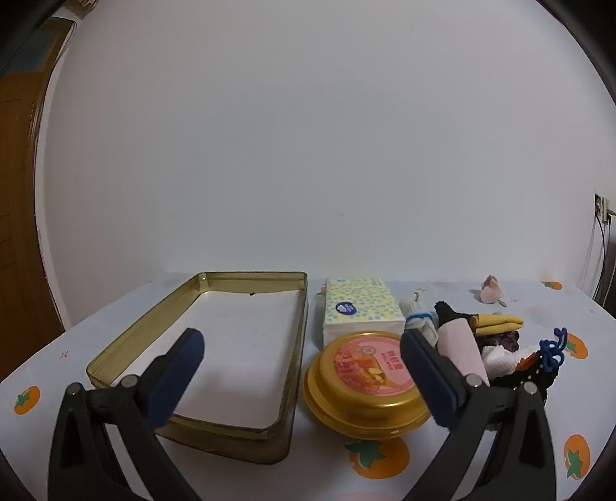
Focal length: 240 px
Prompt: Would you say the round tin located at column 366, row 389 or the point at column 330, row 63 is farther from the camera?
Response: the point at column 330, row 63

Prompt: What depth would a depth sensor at the camera report for the open tray located at column 235, row 339 (mm)?
Response: 298 mm

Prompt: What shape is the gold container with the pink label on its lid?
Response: The gold container is round.

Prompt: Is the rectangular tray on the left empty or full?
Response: Empty

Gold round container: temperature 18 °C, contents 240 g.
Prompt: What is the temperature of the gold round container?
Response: 18 °C

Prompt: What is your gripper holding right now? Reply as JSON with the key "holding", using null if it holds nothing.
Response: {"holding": null}

